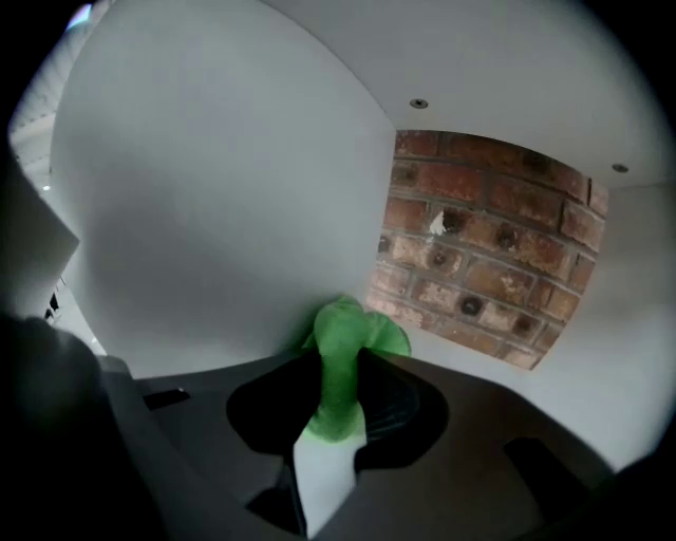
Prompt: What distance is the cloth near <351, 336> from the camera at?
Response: 95 mm from the camera.

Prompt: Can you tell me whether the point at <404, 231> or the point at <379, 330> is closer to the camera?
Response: Pretty sure it's the point at <379, 330>.

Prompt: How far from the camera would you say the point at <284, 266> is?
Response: I'd estimate 80 mm.

